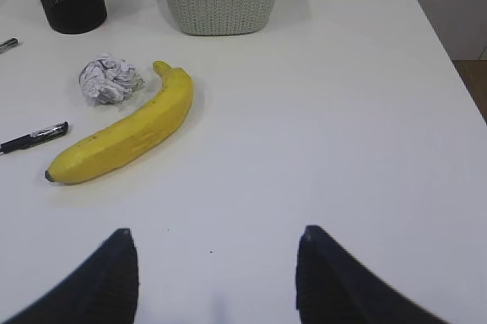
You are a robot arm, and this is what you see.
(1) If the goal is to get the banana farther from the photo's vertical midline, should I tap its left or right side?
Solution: right
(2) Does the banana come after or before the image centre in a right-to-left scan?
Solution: after
